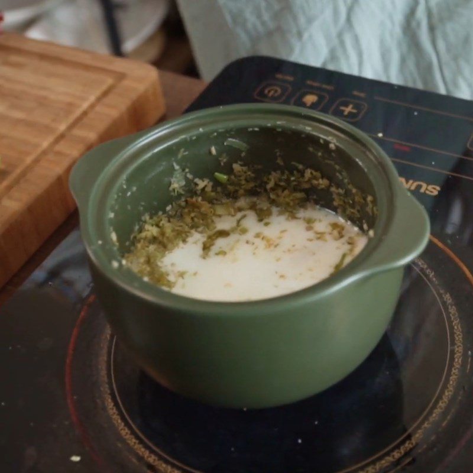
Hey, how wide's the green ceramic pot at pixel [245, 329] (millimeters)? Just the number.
188
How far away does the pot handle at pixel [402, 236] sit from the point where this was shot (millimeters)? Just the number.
545
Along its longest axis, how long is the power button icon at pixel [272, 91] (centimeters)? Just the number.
3.1
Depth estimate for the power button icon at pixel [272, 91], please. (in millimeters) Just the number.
852
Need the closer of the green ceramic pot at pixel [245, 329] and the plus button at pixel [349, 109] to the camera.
green ceramic pot
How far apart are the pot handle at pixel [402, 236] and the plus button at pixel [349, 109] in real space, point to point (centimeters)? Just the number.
29.5
